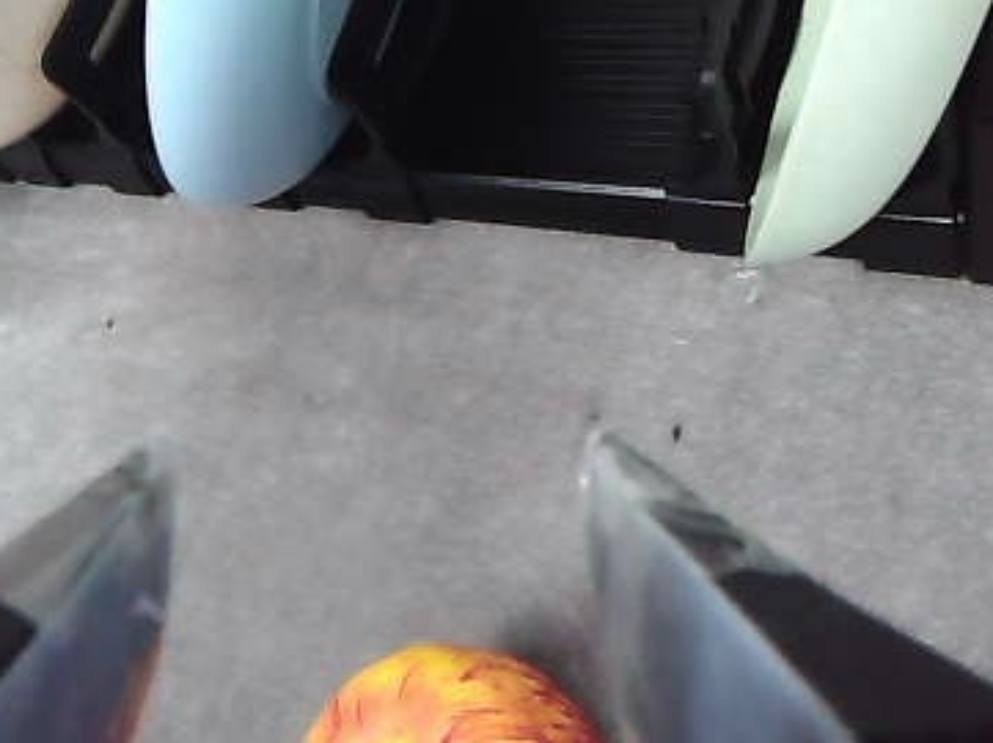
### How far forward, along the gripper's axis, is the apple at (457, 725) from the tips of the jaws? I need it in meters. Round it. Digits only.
0.09

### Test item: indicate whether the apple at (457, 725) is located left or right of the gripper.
right

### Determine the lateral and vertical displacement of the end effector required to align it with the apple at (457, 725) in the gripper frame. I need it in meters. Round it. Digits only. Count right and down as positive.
[0.02, 0.12]

